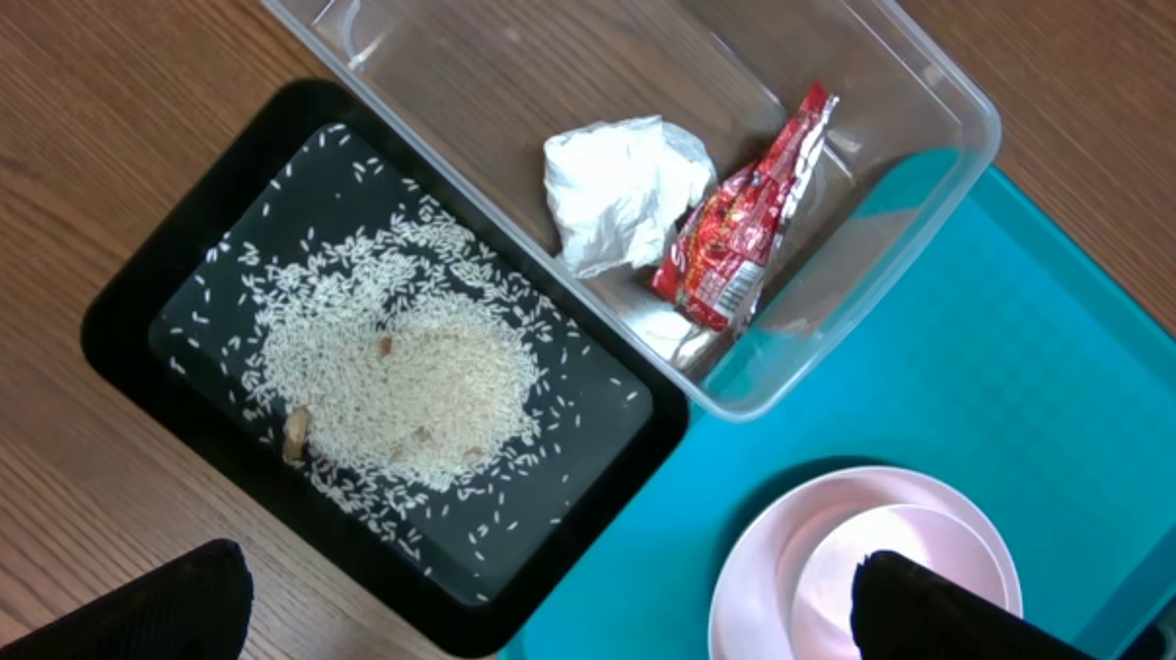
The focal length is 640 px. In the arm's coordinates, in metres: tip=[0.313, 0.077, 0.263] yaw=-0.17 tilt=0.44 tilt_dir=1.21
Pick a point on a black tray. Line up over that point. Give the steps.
Black tray: pixel (468, 622)
Going straight down, the gripper lands at: (511, 401)
Gap right in the image ≈ -0.023 m
Gap up in the image ≈ -0.126 m
Image right, in the arm's axes = (cos(yaw), sin(yaw)) = (cos(-0.17), sin(-0.17)) = (0.986, -0.169)
Image up, in the arm's axes = (-sin(yaw), cos(yaw)) = (0.169, 0.986)
Move = gap right × image right + gap up × image up = -0.023 × (0.986, -0.169) + (-0.126) × (0.169, 0.986) = (-0.044, -0.120) m
Target = tip + move = (0.313, 0.077) + (-0.044, -0.120) = (0.269, -0.043) m
Distance to move = √((-0.044)² + (-0.120)²) = 0.128 m
Lined up to begin with (within 0.02 m)? 0.128 ≥ 0.02, so no
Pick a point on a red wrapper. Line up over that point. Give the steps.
Red wrapper: pixel (711, 273)
Going straight down, the gripper lands at: (511, 401)
Gap right in the image ≈ 0.106 m
Gap up in the image ≈ 0.071 m
Image right, in the arm's axes = (cos(yaw), sin(yaw)) = (cos(-0.17), sin(-0.17)) = (0.986, -0.169)
Image up, in the arm's axes = (-sin(yaw), cos(yaw)) = (0.169, 0.986)
Move = gap right × image right + gap up × image up = 0.106 × (0.986, -0.169) + 0.071 × (0.169, 0.986) = (0.117, 0.052) m
Target = tip + move = (0.313, 0.077) + (0.117, 0.052) = (0.430, 0.129) m
Distance to move = √(0.117² + 0.052²) = 0.128 m
Lined up to begin with (within 0.02 m)? 0.128 ≥ 0.02, so no
